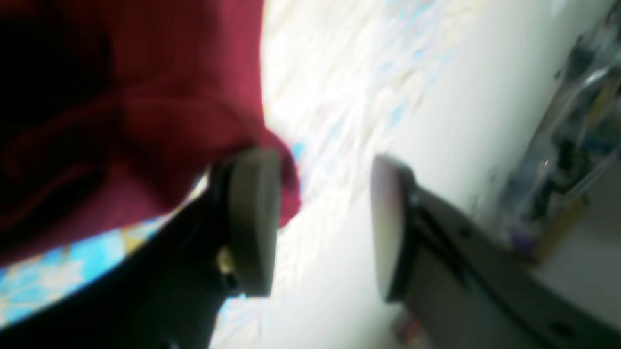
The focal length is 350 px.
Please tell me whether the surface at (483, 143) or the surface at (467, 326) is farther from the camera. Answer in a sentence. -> When the surface at (483, 143) and the surface at (467, 326) are compared by camera distance, the farther is the surface at (483, 143).
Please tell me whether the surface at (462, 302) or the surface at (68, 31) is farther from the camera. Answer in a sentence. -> When the surface at (462, 302) and the surface at (68, 31) are compared by camera distance, the farther is the surface at (68, 31).
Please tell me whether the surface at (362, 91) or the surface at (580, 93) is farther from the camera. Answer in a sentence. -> When the surface at (362, 91) and the surface at (580, 93) are compared by camera distance, the farther is the surface at (580, 93).
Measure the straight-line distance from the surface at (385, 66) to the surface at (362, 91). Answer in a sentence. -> From the surface at (385, 66) to the surface at (362, 91) it is 25 mm.
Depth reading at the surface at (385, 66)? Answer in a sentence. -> The surface at (385, 66) has a depth from the camera of 242 mm.
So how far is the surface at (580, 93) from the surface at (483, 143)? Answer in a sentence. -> From the surface at (580, 93) to the surface at (483, 143) it is 385 mm.
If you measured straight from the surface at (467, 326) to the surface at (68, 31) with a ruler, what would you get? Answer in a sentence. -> The segment joining the surface at (467, 326) and the surface at (68, 31) has a length of 132 mm.
